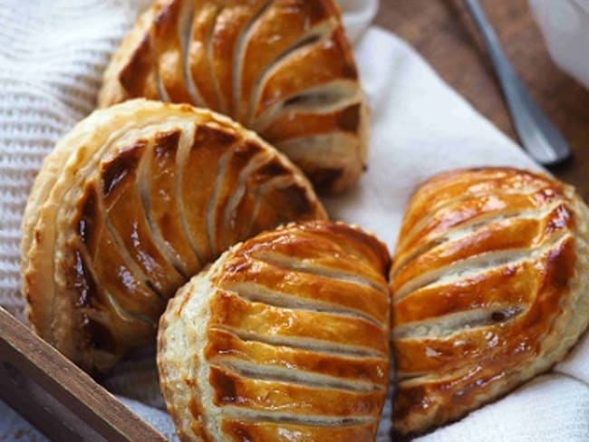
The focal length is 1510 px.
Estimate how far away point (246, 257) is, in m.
0.536
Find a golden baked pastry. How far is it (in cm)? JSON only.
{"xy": [143, 219], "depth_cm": 55.3}
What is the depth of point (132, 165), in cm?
54.7
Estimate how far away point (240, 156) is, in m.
0.567
